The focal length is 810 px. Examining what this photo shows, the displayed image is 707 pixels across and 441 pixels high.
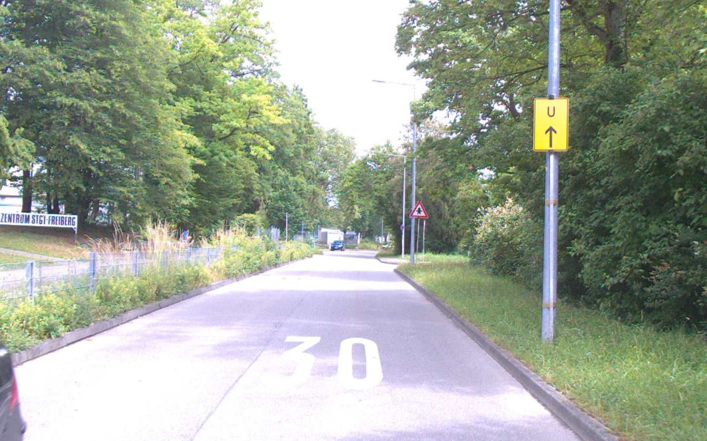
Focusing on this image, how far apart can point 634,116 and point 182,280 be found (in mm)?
11422

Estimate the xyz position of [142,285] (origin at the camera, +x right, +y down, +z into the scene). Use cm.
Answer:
(-393, 115, 1524)

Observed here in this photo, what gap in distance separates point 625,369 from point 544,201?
7632 mm

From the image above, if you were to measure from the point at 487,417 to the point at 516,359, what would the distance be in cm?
259

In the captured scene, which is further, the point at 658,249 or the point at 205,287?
the point at 205,287

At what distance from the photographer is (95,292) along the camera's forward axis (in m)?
12.5

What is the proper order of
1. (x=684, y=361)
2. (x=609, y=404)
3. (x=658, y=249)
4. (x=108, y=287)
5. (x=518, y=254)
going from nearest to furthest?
(x=609, y=404) → (x=684, y=361) → (x=658, y=249) → (x=108, y=287) → (x=518, y=254)

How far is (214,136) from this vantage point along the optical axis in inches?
2149

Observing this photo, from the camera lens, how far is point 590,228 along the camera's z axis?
40.0 ft

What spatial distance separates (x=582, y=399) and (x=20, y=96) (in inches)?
1359

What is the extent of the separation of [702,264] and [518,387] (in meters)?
3.04

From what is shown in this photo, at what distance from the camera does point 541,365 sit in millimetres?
8395

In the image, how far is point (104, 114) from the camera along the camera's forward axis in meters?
34.8

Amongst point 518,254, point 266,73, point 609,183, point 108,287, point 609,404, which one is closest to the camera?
point 609,404

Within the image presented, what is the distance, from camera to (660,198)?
1029cm

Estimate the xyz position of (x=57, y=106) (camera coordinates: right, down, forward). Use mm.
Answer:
(-12497, -4599, 34766)

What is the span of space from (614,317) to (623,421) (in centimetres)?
646

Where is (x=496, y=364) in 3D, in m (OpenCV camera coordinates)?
(1.70, 1.63, 9.51)

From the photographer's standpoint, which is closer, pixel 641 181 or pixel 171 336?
pixel 641 181

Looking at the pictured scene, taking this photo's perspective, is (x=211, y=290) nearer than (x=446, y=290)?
No

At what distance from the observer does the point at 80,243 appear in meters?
35.6

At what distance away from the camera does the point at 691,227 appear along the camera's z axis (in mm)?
9391

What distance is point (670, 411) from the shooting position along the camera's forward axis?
224 inches
